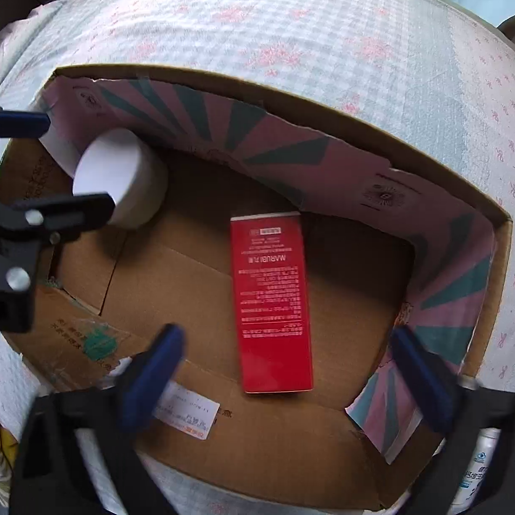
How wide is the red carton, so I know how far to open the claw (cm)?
4.0 cm
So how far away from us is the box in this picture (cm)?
9.4 cm
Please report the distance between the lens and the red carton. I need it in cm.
13.5 cm
